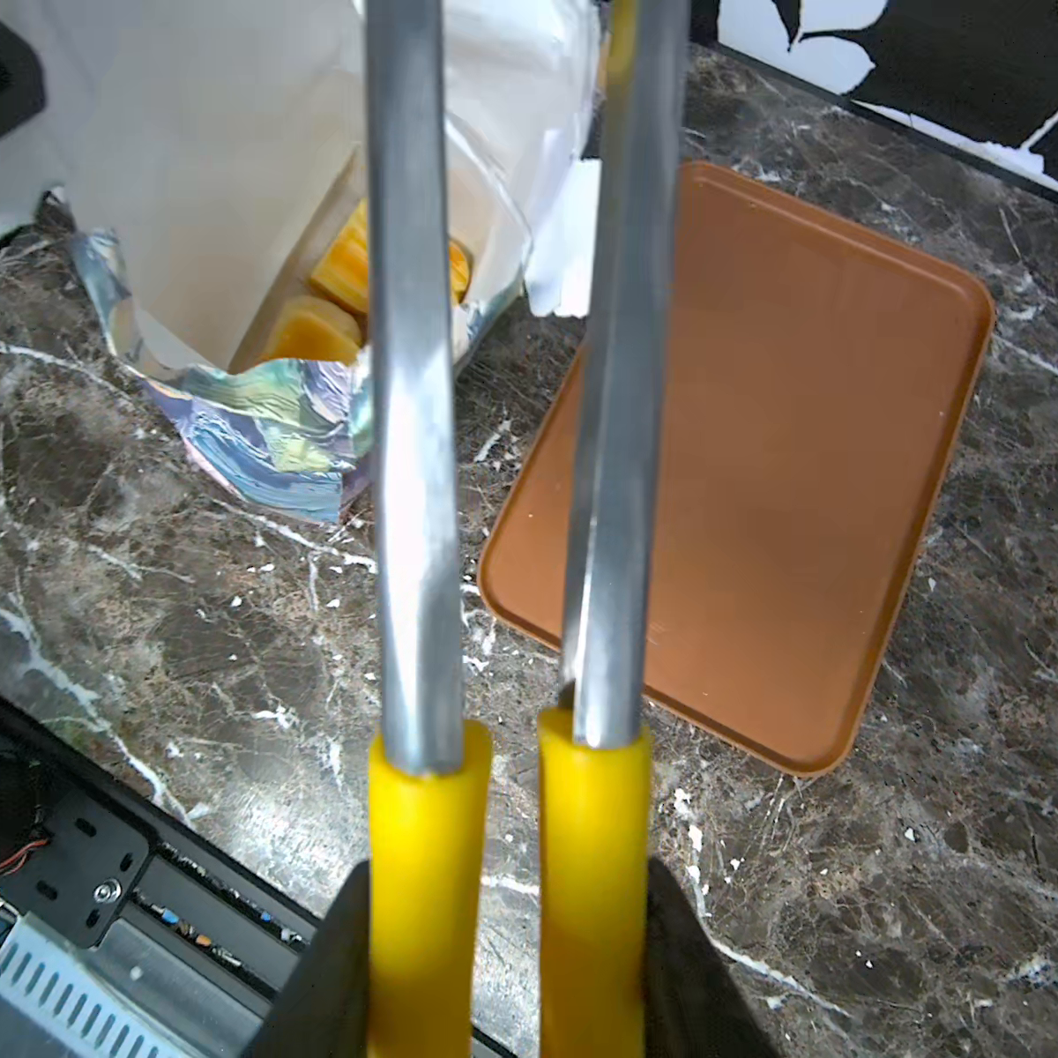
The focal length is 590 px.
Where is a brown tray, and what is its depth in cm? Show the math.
Pixel: (829, 332)
Endpoints: (683, 715), (846, 220)
Span in pixels = sqrt((846 - 683)^2 + (715 - 220)^2) = 521 px
True span: about 38.1 cm
Distance from the camera = focal length * true span / span in pixels = 590 * 38.1 / 521 = 43.1 cm
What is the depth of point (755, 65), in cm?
51.7
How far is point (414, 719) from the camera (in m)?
0.067
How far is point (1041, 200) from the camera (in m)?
0.476
